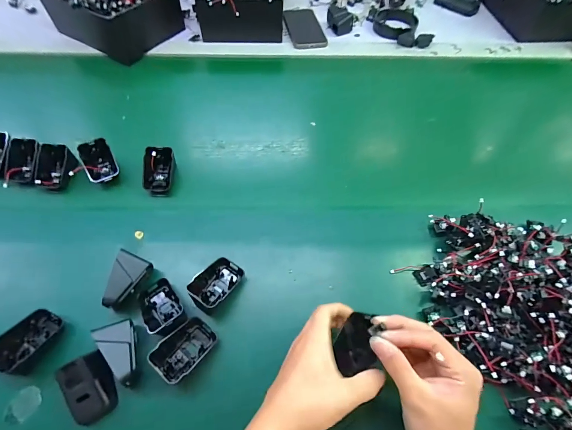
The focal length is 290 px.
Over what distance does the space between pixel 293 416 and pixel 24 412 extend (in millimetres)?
304

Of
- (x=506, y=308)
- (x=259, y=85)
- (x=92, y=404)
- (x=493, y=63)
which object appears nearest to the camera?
(x=92, y=404)

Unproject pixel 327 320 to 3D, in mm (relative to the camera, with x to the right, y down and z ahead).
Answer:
(42, 109, 297)

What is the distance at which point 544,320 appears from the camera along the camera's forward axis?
0.332m

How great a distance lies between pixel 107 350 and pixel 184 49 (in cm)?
62.9

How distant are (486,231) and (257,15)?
610 mm

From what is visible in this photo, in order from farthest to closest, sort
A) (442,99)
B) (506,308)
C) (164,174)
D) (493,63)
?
(442,99)
(493,63)
(164,174)
(506,308)

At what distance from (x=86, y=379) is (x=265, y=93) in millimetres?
885

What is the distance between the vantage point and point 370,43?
68.8 centimetres

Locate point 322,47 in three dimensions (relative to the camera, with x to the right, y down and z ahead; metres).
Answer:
(0.080, -0.374, 0.665)

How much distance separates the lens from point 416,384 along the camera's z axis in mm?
253

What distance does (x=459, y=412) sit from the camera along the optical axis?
0.791ft

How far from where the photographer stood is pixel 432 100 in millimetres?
827

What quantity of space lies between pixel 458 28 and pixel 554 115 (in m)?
0.327

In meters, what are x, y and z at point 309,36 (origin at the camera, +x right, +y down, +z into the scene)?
(0.051, -0.402, 0.670)

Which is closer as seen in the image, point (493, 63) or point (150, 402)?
point (150, 402)

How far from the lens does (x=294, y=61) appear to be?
2.957ft

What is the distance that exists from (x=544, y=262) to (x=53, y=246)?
66.6 cm

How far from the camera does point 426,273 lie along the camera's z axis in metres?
0.381

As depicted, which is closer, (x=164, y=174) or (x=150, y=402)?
(x=150, y=402)

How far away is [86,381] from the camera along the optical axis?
0.956ft

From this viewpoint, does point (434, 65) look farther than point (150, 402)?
Yes

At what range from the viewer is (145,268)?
355mm
